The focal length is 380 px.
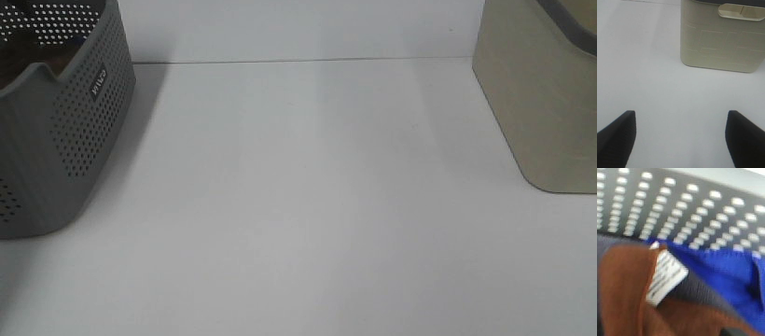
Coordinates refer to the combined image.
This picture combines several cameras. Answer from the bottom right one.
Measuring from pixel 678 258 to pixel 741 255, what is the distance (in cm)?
3.5

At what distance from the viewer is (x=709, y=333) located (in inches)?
7.85

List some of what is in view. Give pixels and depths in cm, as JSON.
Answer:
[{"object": "grey perforated basket", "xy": [705, 188], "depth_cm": 16.6}]

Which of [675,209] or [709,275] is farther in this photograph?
[709,275]

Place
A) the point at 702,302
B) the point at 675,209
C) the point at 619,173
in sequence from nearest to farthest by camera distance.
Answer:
the point at 619,173, the point at 675,209, the point at 702,302

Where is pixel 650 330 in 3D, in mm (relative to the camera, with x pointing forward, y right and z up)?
(172, -14, -35)

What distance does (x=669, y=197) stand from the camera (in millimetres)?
179

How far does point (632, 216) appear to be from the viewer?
0.206 meters

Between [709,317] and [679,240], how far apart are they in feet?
0.159

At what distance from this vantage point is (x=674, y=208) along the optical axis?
0.622 feet

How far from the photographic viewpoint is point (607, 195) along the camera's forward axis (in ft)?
0.609

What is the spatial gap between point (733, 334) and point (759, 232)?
0.088 metres

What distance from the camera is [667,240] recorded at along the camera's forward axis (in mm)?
230

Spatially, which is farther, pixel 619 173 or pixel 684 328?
pixel 684 328

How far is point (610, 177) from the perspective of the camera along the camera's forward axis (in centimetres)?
16.8

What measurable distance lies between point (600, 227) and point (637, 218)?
3.3cm

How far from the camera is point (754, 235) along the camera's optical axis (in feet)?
0.646

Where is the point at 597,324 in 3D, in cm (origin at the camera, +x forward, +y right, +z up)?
(20.0, -4.4, -3.8)
